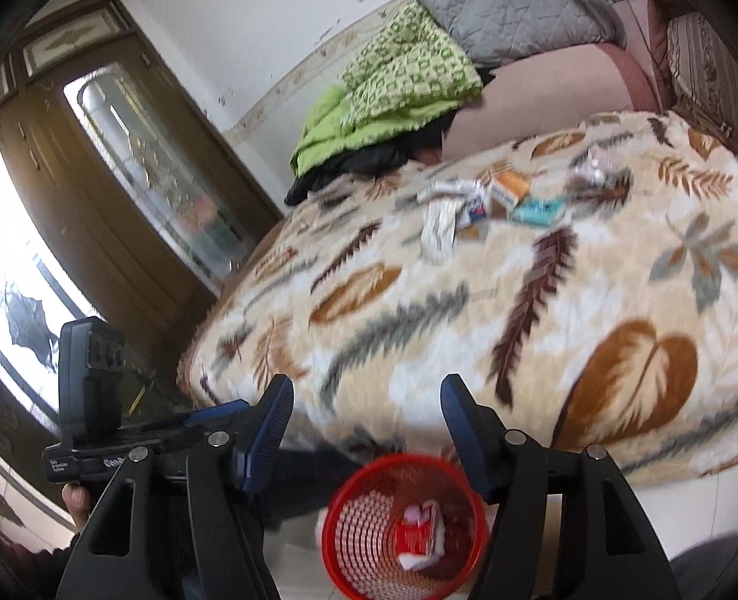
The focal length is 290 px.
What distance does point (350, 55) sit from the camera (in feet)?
2.75

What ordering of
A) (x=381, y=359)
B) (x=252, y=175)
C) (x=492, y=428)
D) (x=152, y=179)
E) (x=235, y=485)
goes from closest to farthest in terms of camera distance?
(x=235, y=485), (x=492, y=428), (x=381, y=359), (x=152, y=179), (x=252, y=175)

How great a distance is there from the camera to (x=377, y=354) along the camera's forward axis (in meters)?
0.33

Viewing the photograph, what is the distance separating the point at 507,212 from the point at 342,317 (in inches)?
10.93

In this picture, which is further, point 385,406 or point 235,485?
point 385,406

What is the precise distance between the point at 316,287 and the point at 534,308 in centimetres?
36.9

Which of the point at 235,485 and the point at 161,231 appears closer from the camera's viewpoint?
the point at 235,485

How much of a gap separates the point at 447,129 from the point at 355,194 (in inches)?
13.22

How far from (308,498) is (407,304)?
1.075 feet

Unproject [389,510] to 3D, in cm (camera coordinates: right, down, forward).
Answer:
(3.1, 31.6, 35.7)

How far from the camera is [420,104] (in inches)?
26.61

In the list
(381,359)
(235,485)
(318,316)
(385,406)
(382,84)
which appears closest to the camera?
(235,485)

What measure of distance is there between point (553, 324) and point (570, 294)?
0.04 metres

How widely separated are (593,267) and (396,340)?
0.759ft

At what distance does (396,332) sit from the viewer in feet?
1.09

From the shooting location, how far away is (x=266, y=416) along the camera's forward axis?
8.7 cm

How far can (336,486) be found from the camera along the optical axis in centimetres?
41.6

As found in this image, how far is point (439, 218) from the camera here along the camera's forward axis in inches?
15.96

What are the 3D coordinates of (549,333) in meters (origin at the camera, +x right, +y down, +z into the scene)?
(0.159, 0.029, 0.223)

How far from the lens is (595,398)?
170 mm

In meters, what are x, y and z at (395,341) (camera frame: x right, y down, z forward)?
(0.030, 0.046, 0.324)

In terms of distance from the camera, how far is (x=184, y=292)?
3.416 ft

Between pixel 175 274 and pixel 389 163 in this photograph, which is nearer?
pixel 389 163
